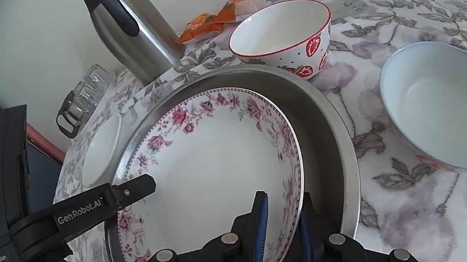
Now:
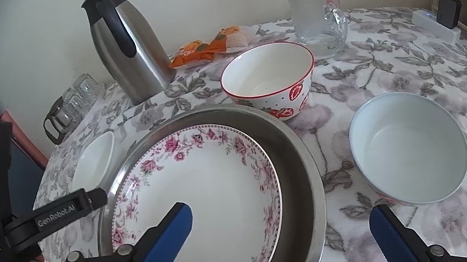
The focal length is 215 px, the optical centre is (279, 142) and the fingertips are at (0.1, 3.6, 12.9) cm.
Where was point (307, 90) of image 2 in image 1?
[326, 46]
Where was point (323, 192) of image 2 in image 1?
[354, 156]
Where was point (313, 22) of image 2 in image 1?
out of view
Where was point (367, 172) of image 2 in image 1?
[405, 130]
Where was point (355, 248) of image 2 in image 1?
[391, 224]
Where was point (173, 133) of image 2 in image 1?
[180, 104]
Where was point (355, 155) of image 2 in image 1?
[389, 111]
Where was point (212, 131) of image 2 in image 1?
[222, 95]
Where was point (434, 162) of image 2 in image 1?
out of view
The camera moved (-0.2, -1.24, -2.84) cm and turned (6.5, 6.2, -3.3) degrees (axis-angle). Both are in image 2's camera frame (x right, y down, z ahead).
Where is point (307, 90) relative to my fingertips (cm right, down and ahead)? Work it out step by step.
Same point in image 1: (326, 46)
Lens distortion: too large to triangulate
Depth by eye ≈ 23.9 cm
Right of the camera ≈ 3.3 cm
Down from the camera ≈ -5.9 cm
From the fingertips = (right, down, depth) − fingertips = (3.3, -5.9, 23.9) − (0.1, 3.6, 12.9) = (3.2, -9.5, 11.0) cm
Is that point where the fingertips would close? no
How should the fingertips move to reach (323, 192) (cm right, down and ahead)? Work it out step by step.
Same point in image 1: (354, 156)
Lens distortion: small
Corrected for the turn = (354, 156) rotated by (-6.5, -6.2, 3.3) degrees = (328, 184)
Shift in y = 184 − 192 = -8 px, too small to triangulate
Depth by eye ≈ 14.1 cm
Right of the camera ≈ 3.0 cm
Down from the camera ≈ 3.5 cm
From the fingertips = (right, down, depth) − fingertips = (3.0, 3.5, 14.1) − (0.1, 3.6, 12.9) = (2.9, -0.1, 1.2) cm
Is that point where the fingertips would close? maybe
